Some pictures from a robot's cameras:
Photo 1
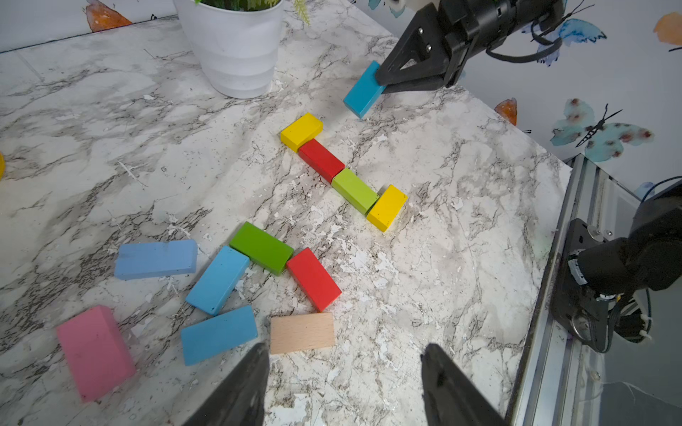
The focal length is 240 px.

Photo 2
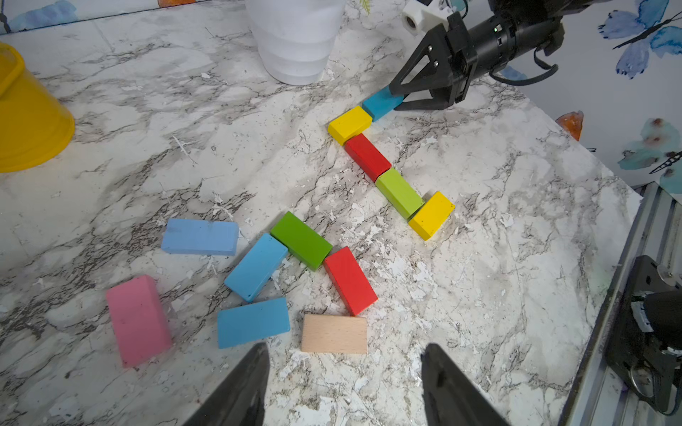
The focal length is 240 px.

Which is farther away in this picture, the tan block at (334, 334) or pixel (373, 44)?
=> pixel (373, 44)
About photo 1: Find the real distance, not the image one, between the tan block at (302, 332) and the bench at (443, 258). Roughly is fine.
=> 20 cm
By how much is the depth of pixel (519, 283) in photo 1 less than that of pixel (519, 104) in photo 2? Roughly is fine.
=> 14 cm
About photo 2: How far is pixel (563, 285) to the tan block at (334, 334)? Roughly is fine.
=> 32 cm
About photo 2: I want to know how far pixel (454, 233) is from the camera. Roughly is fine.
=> 31 cm
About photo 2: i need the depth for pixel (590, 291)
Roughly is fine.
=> 32 cm
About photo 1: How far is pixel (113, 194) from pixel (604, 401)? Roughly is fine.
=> 60 cm
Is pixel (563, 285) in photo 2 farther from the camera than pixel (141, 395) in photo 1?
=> yep
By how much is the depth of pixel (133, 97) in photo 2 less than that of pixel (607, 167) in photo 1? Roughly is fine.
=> 23 cm
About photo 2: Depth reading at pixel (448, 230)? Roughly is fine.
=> 31 cm
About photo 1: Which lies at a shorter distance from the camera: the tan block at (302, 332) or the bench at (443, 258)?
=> the tan block
